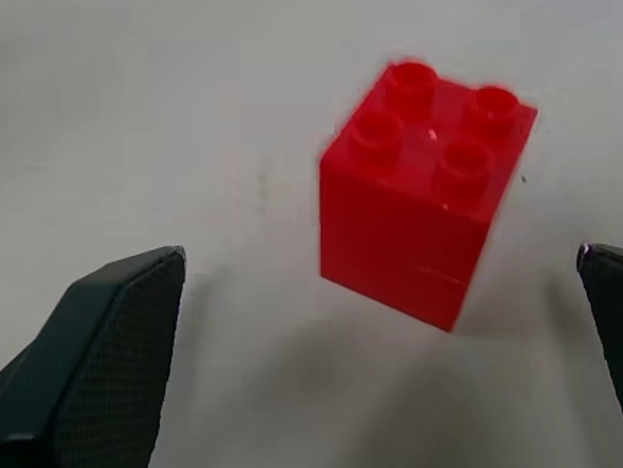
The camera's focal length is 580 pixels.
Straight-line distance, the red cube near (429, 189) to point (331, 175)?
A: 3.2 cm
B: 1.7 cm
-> B
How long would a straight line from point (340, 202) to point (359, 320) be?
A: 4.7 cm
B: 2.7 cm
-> B
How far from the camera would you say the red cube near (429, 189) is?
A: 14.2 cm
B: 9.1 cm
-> B
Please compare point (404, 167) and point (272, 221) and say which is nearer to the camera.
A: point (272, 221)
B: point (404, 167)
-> B
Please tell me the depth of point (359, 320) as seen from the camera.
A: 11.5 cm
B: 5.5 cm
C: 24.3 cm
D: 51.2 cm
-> A
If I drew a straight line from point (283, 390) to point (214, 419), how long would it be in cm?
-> 1.3 cm
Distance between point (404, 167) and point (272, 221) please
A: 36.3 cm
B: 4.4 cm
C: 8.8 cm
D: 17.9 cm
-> B
